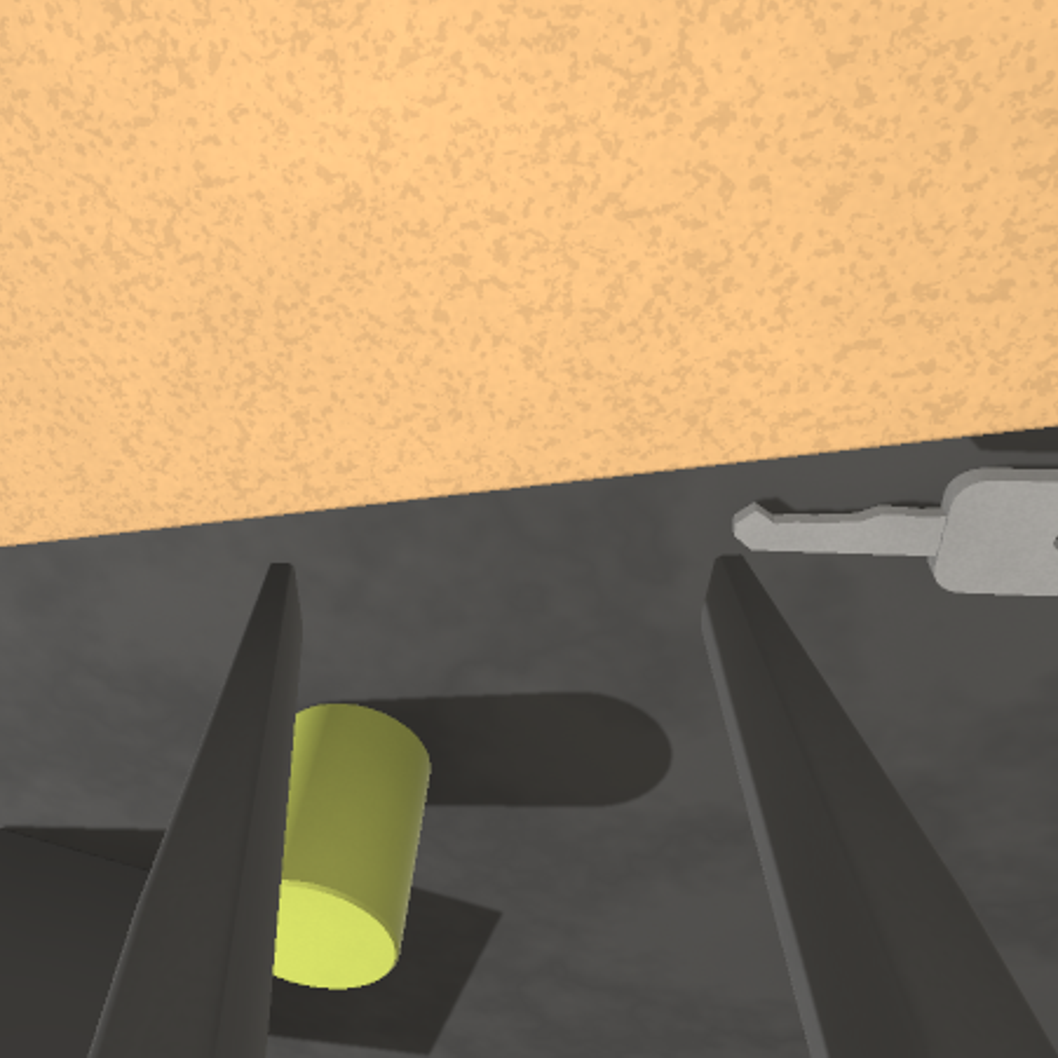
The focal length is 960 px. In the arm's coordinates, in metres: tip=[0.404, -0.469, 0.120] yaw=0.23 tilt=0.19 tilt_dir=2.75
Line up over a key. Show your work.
Key: at (967, 531)
Spot straight below the gripper: (520, 436)
Error right in the picture ≈ 0.072 m
Error up in the picture ≈ -0.010 m
Picture right, in the arm's axes = (cos(yaw), sin(yaw)) = (cos(0.23), sin(0.23)) = (0.974, 0.228)
Picture up, in the arm's axes = (-sin(yaw), cos(yaw)) = (-0.228, 0.974)
Move = error right × picture right + error up × picture up = 0.072 × (0.974, 0.228) + (-0.010) × (-0.228, 0.974) = (0.072, 0.007) m
New position = tip + move = (0.404, -0.469) + (0.072, 0.007) = (0.476, -0.462) m
Length of the move = √(0.072² + 0.007²) = 0.072 m
Lined up already (within 0.02 m)? 0.072 ≥ 0.02, so no
